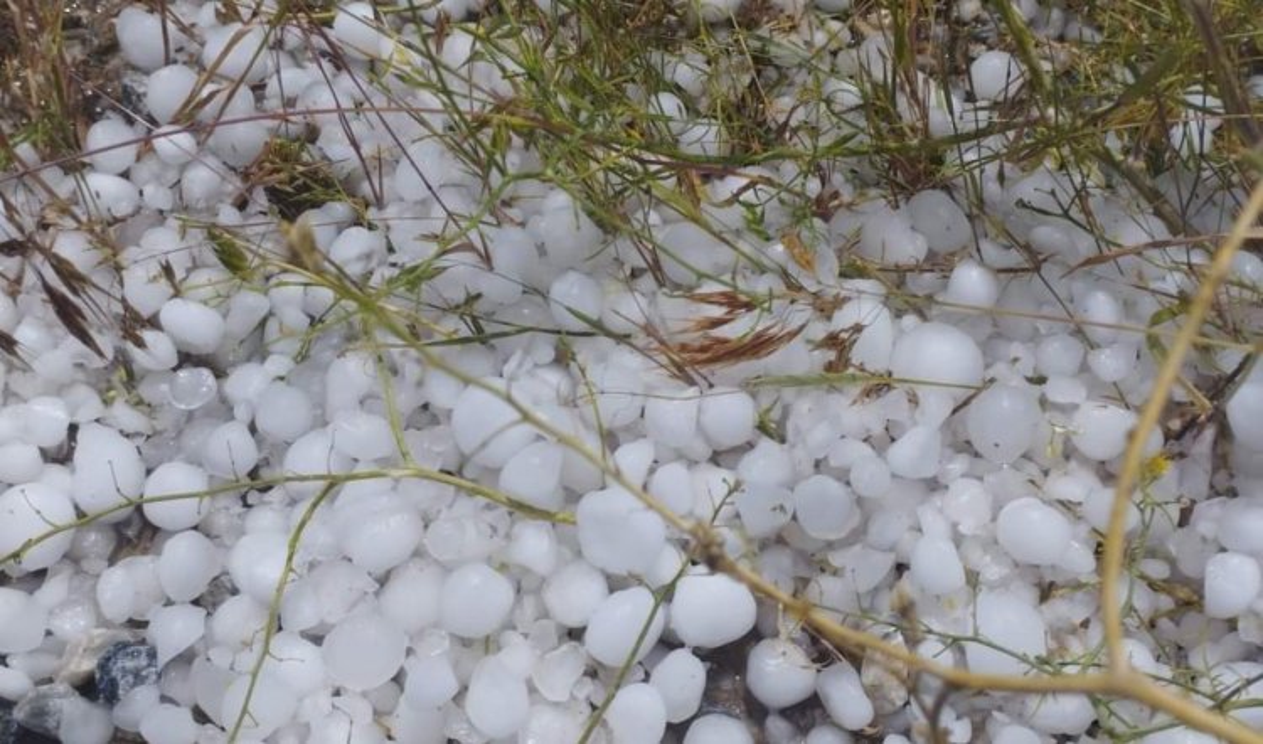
The real width of the white ice ball at column 106, row 472 is roughly 0.4 inches.
